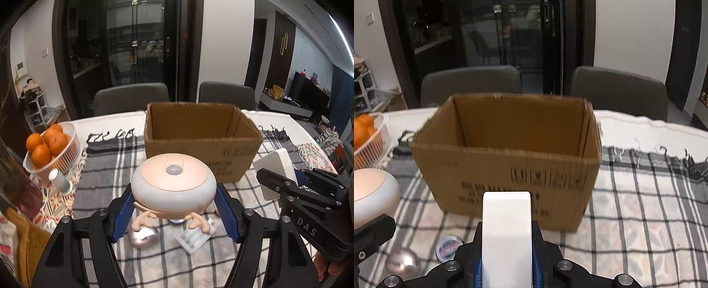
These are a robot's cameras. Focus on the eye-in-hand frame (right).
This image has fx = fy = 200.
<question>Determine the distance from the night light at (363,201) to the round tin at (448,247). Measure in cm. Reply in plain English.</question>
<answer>~19.1 cm</answer>
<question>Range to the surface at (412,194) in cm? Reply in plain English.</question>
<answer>The surface at (412,194) sits about 34.3 cm away.</answer>
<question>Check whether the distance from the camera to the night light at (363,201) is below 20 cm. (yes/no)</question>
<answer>Yes</answer>
